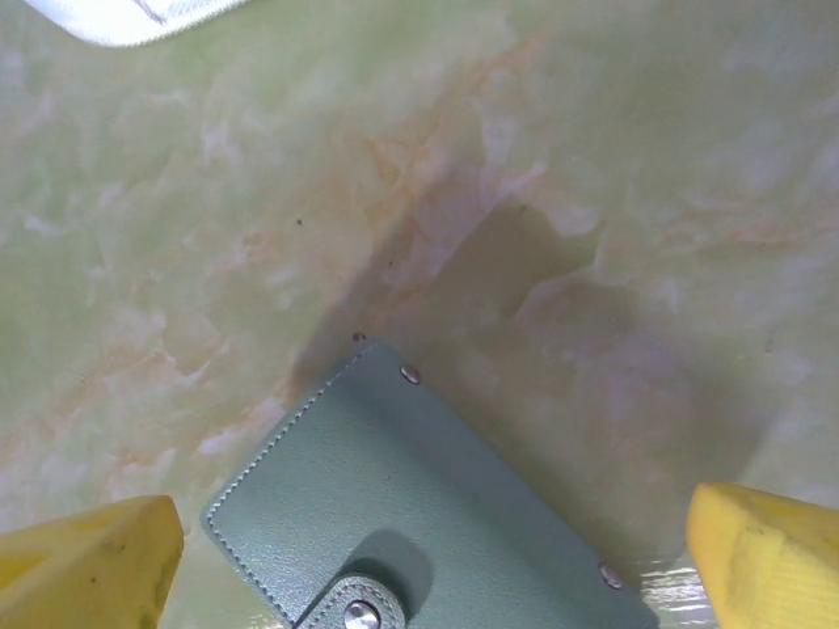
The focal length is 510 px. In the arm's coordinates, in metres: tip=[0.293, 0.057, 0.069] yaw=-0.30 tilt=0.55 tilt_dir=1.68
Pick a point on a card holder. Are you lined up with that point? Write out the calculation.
Card holder: pixel (393, 457)
Spot straight below the gripper: (471, 463)
Error right in the image ~ -0.020 m
Error up in the image ~ 0.002 m
Image right, in the arm's axes = (cos(yaw), sin(yaw)) = (cos(-0.30), sin(-0.30)) = (0.955, -0.296)
Image up, in the arm's axes = (-sin(yaw), cos(yaw)) = (0.296, 0.955)
Move = error right * image right + error up * image up = -0.020 * (0.955, -0.296) + 0.002 * (0.296, 0.955) = (-0.019, 0.008) m
Target = tip + move = (0.293, 0.057) + (-0.019, 0.008) = (0.274, 0.065) m
Distance to move = sqrt((-0.019)**2 + 0.008**2) = 0.021 m
Lined up (within 0.02 m)? 0.021 >= 0.02, so no
